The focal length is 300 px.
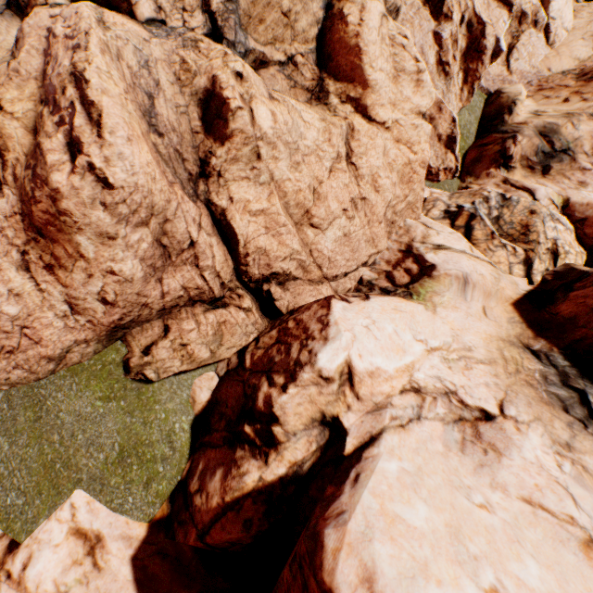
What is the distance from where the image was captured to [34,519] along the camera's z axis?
5641 millimetres

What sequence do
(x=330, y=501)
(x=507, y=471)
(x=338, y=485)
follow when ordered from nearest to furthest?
(x=330, y=501), (x=338, y=485), (x=507, y=471)

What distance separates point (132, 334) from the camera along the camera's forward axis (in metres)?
6.66

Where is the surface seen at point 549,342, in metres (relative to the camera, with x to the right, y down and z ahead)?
(6.04, 1.09, 7.07)

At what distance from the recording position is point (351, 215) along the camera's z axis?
25.1 feet

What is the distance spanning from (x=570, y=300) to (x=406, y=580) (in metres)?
7.61

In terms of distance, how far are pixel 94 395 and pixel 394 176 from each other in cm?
887

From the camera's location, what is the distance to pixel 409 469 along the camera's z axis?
4520mm

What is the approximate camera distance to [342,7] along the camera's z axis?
269 inches

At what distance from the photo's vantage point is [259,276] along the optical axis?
734 cm

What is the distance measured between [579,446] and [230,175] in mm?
8648

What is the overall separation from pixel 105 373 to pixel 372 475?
580 cm

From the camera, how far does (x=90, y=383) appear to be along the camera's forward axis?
6.41m

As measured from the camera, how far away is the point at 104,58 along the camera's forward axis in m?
4.98

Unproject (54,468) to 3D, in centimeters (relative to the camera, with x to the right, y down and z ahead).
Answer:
(-479, 340, 586)

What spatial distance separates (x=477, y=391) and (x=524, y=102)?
40.5 ft

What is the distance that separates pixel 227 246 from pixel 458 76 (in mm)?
10003

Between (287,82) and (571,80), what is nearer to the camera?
(287,82)

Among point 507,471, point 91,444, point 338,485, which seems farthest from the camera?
point 91,444

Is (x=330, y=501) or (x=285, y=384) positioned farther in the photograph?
(x=285, y=384)

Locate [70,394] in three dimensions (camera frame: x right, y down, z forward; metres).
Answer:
(-4.81, 2.08, 6.32)

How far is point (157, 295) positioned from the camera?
6.38 m

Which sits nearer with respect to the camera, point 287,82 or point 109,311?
point 109,311
